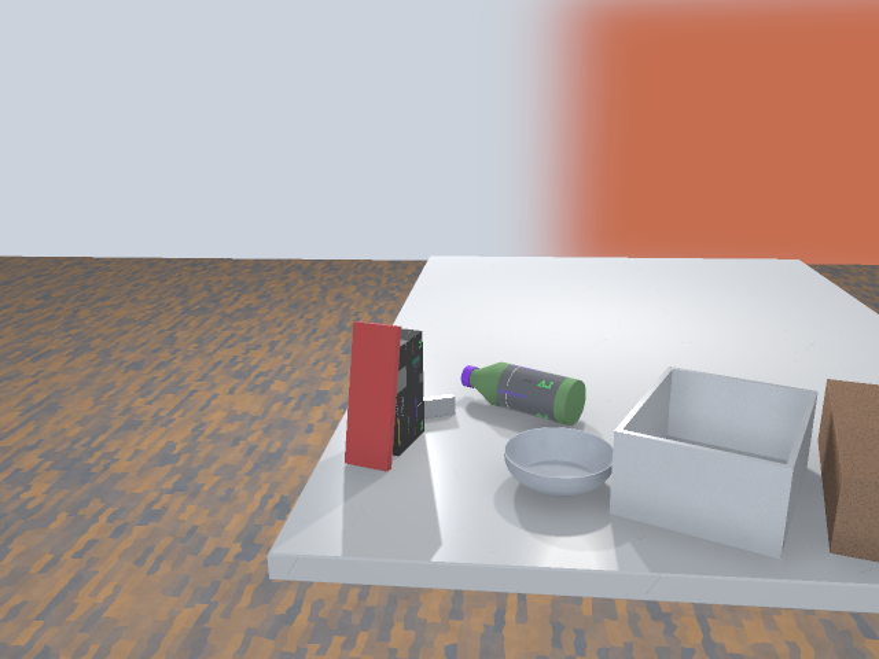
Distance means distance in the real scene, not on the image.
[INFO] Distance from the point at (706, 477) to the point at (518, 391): 12.5 in
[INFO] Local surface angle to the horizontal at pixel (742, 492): 90°
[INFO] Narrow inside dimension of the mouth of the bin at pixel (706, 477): 6.0 in
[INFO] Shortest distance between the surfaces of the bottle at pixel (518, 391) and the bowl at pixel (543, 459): 2.6 in
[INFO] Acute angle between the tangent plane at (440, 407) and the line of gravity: 1°
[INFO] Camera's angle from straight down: 72°
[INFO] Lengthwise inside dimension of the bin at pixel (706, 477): 7.5 in
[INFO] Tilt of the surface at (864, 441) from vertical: 90°
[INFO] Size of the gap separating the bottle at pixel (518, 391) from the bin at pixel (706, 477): 4.2 in
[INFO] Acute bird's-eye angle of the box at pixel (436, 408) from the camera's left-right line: 17°
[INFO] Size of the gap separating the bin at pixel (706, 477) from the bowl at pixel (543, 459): 0.4 in
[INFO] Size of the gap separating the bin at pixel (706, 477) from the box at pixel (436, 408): 10.2 in
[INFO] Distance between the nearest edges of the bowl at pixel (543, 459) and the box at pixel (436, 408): 6.1 in
